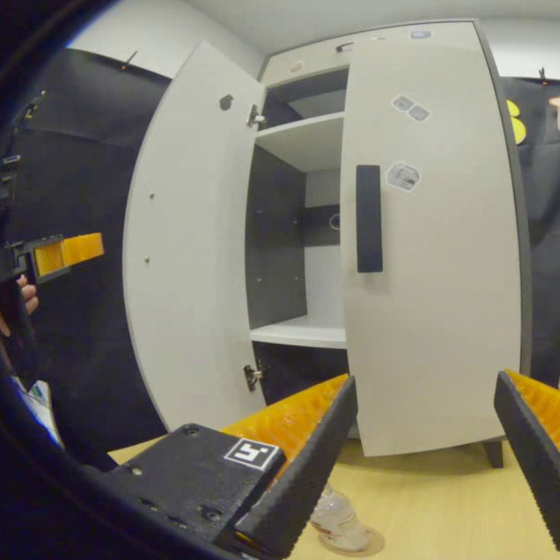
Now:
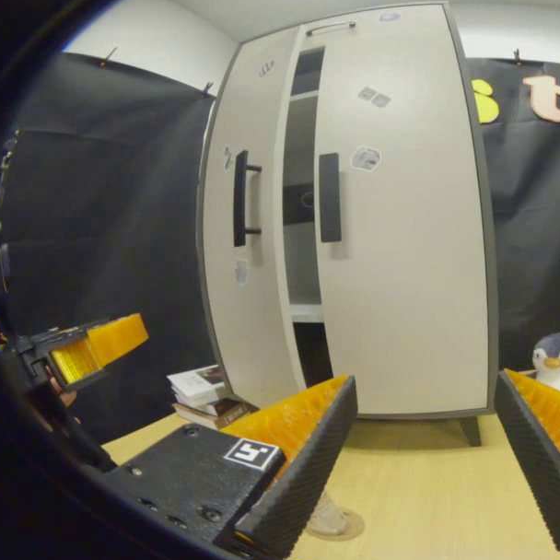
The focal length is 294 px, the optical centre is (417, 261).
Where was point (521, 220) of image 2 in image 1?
[548, 245]
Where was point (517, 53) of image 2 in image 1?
[542, 72]
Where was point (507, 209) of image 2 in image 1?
[536, 233]
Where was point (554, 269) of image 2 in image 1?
out of view
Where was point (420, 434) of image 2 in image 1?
[441, 457]
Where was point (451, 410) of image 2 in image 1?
[477, 436]
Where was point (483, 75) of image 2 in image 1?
[510, 96]
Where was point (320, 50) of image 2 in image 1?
[346, 67]
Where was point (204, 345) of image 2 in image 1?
hidden
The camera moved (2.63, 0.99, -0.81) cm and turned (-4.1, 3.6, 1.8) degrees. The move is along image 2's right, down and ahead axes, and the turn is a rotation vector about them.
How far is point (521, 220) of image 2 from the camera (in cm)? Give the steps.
Same point in image 1: (548, 245)
Lens distortion: too large to triangulate
Depth ≈ 92.1 cm
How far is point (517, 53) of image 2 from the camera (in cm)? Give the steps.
Same point in image 1: (542, 72)
Lens distortion: too large to triangulate
Depth ≈ 91.7 cm
